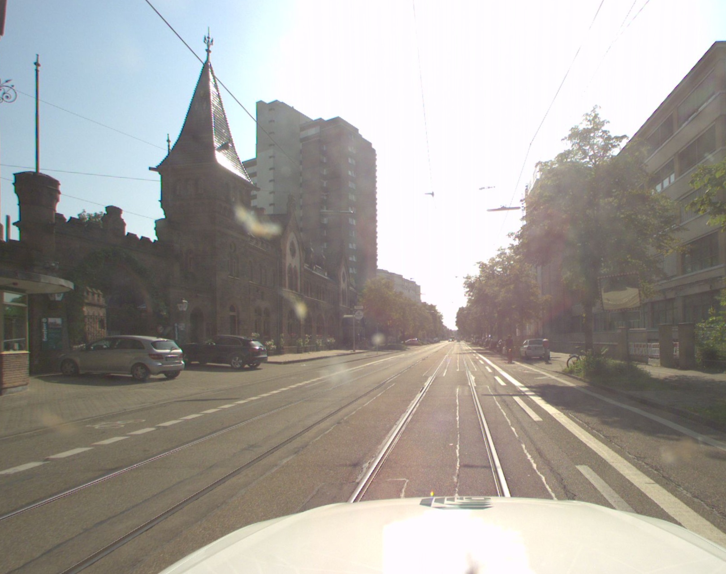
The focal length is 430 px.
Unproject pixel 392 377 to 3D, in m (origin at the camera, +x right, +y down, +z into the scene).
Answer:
(1.25, 3.53, 17.02)

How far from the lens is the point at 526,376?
15765mm

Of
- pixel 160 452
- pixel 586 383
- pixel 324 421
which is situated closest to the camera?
pixel 160 452

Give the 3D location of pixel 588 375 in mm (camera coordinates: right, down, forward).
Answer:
(8093, 3067, 14175)

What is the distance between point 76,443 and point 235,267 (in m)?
24.0

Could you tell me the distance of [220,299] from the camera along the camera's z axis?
2910 cm

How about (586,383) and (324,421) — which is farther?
(586,383)

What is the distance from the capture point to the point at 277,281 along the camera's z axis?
123ft

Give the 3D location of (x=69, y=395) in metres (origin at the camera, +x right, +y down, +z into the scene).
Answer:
(-8.04, 3.10, 13.97)

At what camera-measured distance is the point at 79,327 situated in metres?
20.8

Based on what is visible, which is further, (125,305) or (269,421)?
(125,305)

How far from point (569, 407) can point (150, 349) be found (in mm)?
15009

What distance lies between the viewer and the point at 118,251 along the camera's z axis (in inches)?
904

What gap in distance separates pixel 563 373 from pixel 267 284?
24.7 m

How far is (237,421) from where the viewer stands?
8876 millimetres

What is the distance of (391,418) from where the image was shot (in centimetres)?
818

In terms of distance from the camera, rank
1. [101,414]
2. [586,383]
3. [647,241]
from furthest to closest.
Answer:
[647,241], [586,383], [101,414]

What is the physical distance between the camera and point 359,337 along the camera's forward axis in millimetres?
53497

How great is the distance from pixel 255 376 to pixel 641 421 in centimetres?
1644

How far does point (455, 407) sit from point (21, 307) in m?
12.7

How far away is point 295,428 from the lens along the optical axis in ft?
25.4

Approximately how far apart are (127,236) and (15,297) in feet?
32.6

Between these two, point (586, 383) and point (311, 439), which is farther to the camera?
point (586, 383)
